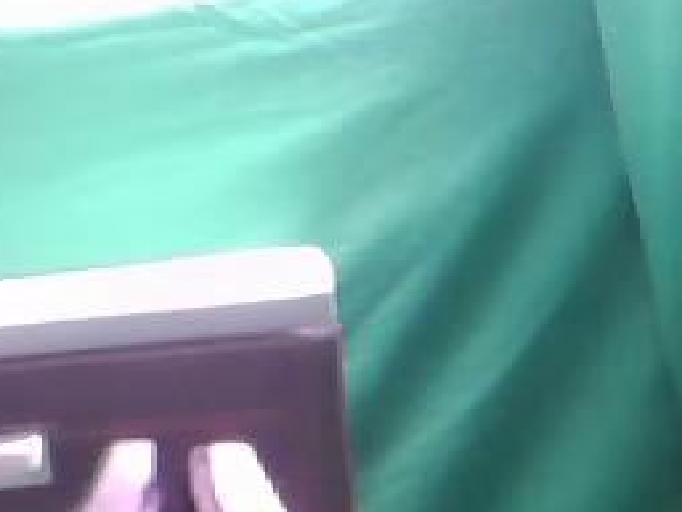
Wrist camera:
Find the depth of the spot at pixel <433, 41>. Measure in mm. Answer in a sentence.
It's roughly 630 millimeters from the lens.
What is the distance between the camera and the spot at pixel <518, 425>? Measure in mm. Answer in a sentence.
I'd estimate 681 millimeters.
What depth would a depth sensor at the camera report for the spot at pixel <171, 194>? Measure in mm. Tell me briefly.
Approximately 609 millimeters.
